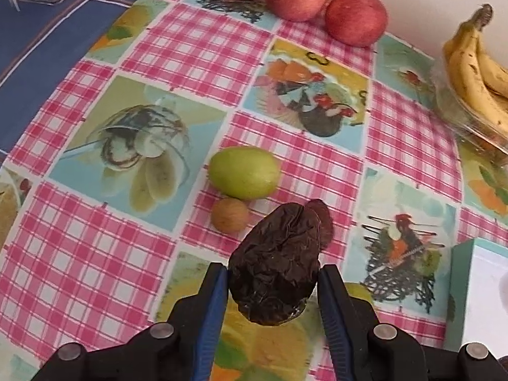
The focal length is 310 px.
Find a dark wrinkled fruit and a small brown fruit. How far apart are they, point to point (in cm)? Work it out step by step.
Dark wrinkled fruit: at (273, 268), depth ≈ 11.6 cm
Small brown fruit: at (231, 213), depth ≈ 21.2 cm
Offset across the image ≈ 3.1 cm
Depth offset = 21.2 − 11.6 = 9.6 cm
Total distance = √(offset across the image² + depth offset²) = √(3.1² + 9.6²) = 10.1 cm
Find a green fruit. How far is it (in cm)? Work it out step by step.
Location: (242, 171)
Edge pixels: (208, 173), (280, 173)
Span in pixels = 280 − 208 = 72 px
Physical span ≈ 5.1 cm
Distance = focal length × physical span ÷ span in pixels = 310 × 5.1 ÷ 72 = 22.0 cm
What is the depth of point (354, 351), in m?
0.070
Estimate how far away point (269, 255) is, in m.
0.120
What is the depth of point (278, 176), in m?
0.223
